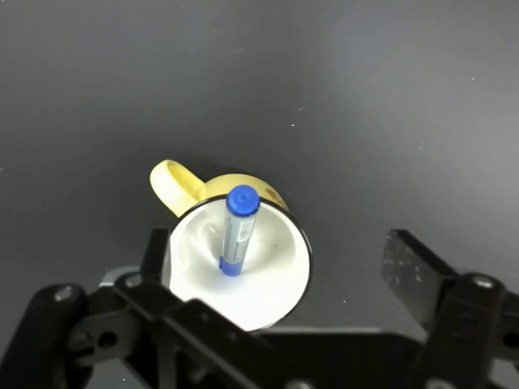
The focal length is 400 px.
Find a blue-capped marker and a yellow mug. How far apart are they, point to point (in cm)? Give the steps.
Blue-capped marker: at (243, 201), depth ≈ 21.2 cm
Yellow mug: at (180, 189), depth ≈ 25.3 cm
Offset across the image ≈ 3.7 cm
Depth offset = 25.3 - 21.2 = 4.1 cm
Distance = √(offset across the image² + depth offset²) = √(3.7² + 4.1²) = 5.5 cm
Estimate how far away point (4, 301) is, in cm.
37.0
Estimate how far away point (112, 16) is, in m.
0.295
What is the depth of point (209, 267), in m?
0.256
